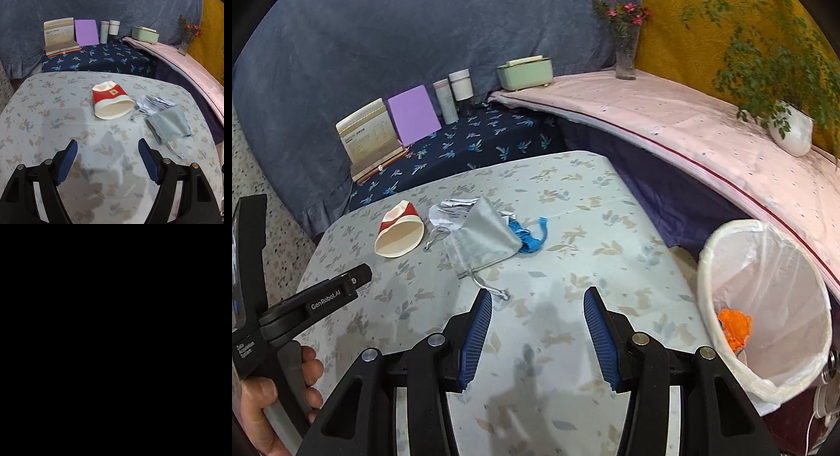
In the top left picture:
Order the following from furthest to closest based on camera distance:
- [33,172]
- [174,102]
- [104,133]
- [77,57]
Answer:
[77,57] > [174,102] > [104,133] > [33,172]

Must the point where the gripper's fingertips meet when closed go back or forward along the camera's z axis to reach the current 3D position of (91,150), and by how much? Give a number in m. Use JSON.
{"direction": "forward", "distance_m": 0.046}

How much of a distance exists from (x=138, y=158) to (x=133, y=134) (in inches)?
2.01

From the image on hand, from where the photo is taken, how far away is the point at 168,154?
18.6cm

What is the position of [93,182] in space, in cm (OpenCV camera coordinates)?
(-2.8, 11.3, 14.0)

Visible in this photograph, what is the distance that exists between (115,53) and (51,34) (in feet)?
1.50

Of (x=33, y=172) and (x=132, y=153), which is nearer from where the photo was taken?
(x=33, y=172)

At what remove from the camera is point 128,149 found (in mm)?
187

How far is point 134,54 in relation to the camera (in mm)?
614

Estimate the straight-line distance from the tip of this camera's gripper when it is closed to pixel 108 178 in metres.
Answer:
0.08

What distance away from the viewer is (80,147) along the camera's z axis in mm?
177

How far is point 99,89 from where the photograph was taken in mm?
241

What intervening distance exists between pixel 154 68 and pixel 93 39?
485mm

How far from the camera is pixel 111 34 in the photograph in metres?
0.68

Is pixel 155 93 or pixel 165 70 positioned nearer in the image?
pixel 155 93

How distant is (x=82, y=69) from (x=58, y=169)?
1.475 ft

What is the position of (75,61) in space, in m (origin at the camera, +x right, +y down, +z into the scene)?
(-0.171, -0.246, 0.449)

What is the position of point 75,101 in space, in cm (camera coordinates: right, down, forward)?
(-8.8, -2.7, 24.9)

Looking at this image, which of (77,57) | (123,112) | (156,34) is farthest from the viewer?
(156,34)

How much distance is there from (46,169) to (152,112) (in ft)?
0.78

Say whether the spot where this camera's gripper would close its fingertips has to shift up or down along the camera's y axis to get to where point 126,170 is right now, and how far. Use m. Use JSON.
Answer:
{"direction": "down", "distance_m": 0.066}

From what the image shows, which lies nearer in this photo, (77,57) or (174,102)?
(174,102)

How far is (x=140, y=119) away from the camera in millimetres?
234

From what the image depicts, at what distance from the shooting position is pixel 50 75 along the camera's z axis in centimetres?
31.7

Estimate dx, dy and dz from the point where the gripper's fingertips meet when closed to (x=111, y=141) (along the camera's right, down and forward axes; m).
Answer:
(0.005, 0.021, 0.063)

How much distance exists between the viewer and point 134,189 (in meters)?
0.14

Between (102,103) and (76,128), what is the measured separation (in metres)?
0.07
